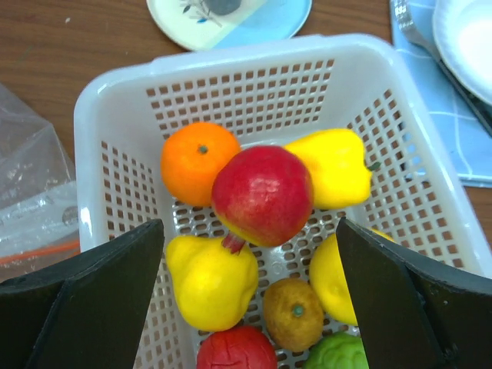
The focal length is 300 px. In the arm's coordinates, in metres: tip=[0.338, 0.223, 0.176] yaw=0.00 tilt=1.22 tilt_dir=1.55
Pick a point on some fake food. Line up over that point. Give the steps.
Fake food: pixel (262, 194)
Going straight down, the gripper lands at: (245, 249)
Gap right in the picture ≈ 0.009 m
Gap up in the picture ≈ 0.024 m
Picture right, in the arm's axes = (cos(yaw), sin(yaw)) = (cos(0.00), sin(0.00)) = (1.000, 0.000)
Picture up, in the arm's axes = (-sin(yaw), cos(yaw)) = (0.000, 1.000)
Move = gap right × picture right + gap up × picture up = 0.009 × (1.000, 0.000) + 0.024 × (0.000, 1.000) = (0.009, 0.024) m
New position = tip + move = (0.338, 0.223) + (0.009, 0.024) = (0.347, 0.247) m
Distance to move = √(0.009² + 0.024²) = 0.026 m
Lined up to begin with (within 0.02 m)? 0.026 ≥ 0.02, so no
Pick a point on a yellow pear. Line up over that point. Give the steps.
Yellow pear: pixel (211, 281)
Going straight down, the gripper lands at: (245, 249)
Gap right in the picture ≈ -0.024 m
Gap up in the picture ≈ -0.022 m
Picture right, in the arm's axes = (cos(yaw), sin(yaw)) = (cos(0.00), sin(0.00)) = (1.000, 0.000)
Picture up, in the arm's axes = (-sin(yaw), cos(yaw)) = (0.000, 1.000)
Move = gap right × picture right + gap up × picture up = -0.024 × (1.000, 0.000) + (-0.022) × (0.000, 1.000) = (-0.024, -0.022) m
New position = tip + move = (0.338, 0.223) + (-0.024, -0.022) = (0.314, 0.201) m
Distance to move = √((-0.024)² + (-0.022)²) = 0.033 m
Lined up to begin with (within 0.02 m)? 0.033 ≥ 0.02, so no
